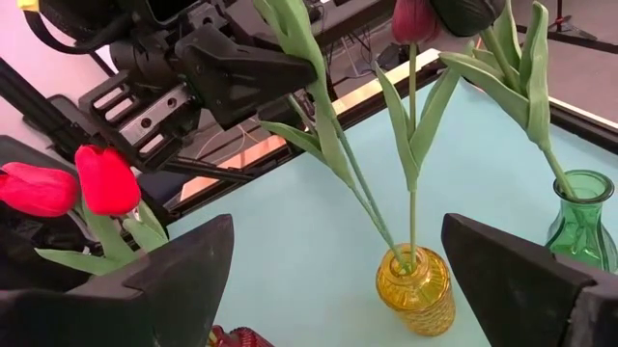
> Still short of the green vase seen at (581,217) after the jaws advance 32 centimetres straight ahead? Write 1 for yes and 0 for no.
0
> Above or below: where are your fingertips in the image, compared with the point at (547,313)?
Above
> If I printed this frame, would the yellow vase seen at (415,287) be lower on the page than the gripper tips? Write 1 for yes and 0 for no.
1
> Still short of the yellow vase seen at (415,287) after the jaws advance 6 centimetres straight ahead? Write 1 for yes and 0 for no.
1
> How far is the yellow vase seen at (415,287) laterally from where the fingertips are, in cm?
Right: 8.2 centimetres
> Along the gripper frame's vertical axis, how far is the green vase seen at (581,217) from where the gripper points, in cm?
Down: 6.8 centimetres
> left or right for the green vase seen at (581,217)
Right
